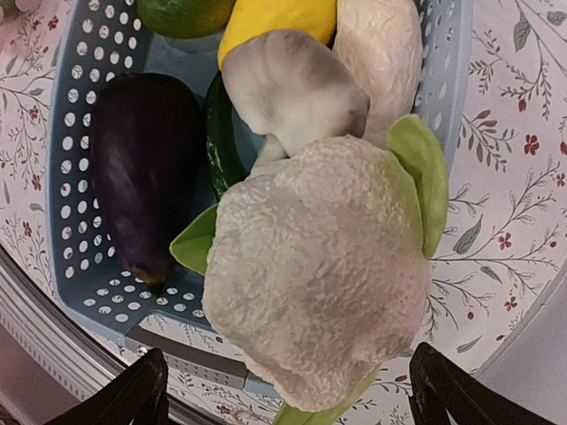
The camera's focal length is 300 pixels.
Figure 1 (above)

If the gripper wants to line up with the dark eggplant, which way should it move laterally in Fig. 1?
Left.
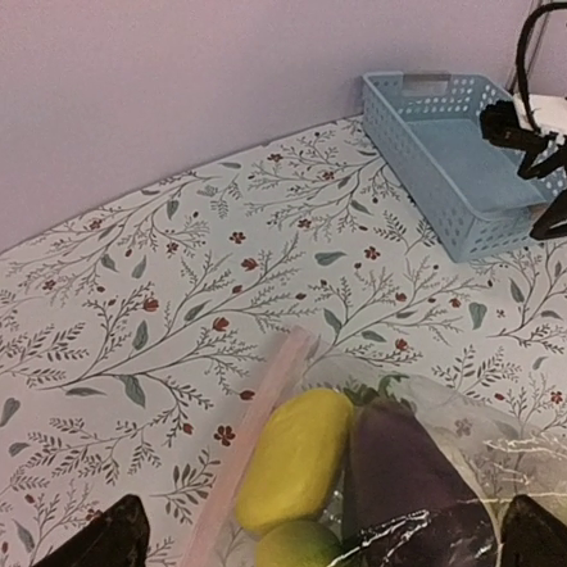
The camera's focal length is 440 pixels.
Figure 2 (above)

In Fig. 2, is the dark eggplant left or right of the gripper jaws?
Right.
